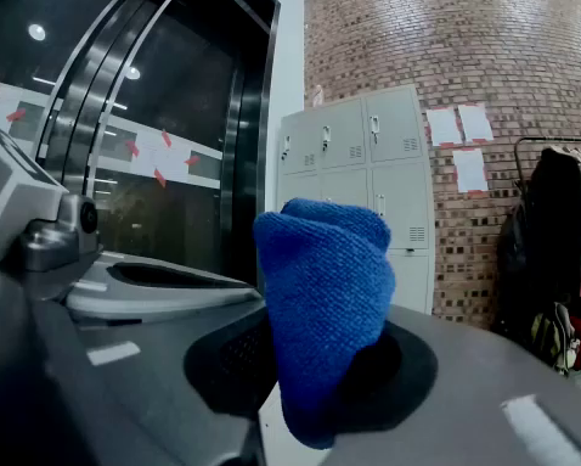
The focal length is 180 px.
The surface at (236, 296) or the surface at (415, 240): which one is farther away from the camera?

The surface at (415, 240)

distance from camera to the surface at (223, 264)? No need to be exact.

1.14 meters

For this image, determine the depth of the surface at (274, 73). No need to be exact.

1.09 meters

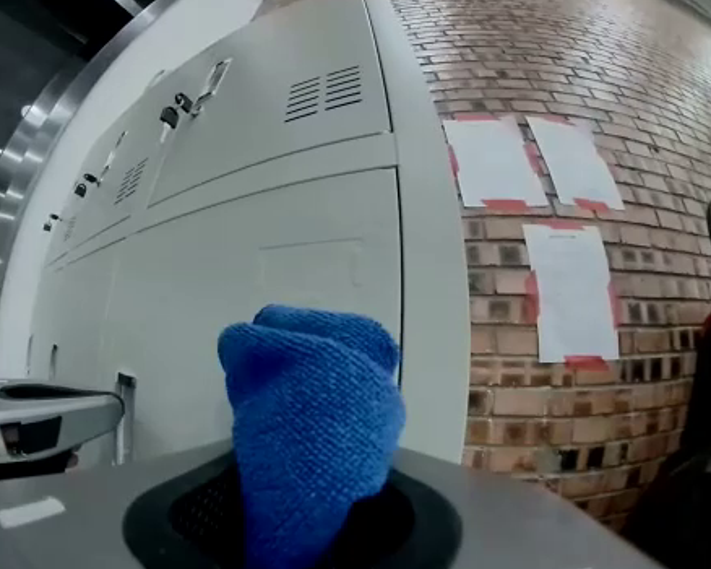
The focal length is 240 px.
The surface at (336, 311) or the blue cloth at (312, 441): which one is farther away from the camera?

The surface at (336, 311)

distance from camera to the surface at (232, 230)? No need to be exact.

0.16 meters

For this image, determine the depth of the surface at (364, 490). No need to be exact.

0.05 meters

